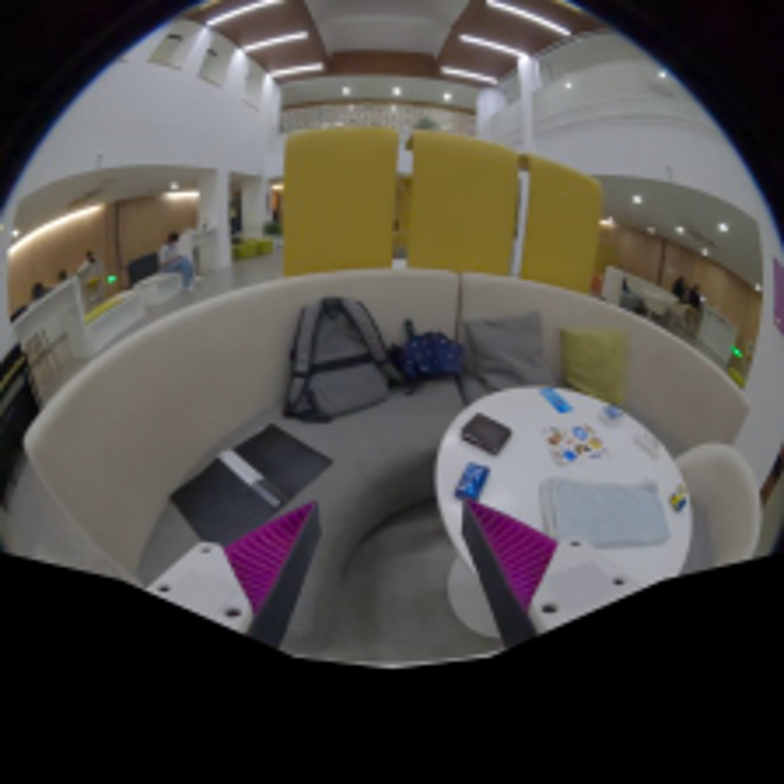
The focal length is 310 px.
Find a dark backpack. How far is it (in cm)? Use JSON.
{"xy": [341, 365], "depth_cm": 120.2}
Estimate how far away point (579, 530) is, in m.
0.501
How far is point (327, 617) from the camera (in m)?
0.703
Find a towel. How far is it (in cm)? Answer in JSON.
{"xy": [596, 512], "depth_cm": 53.0}
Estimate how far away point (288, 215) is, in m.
1.227
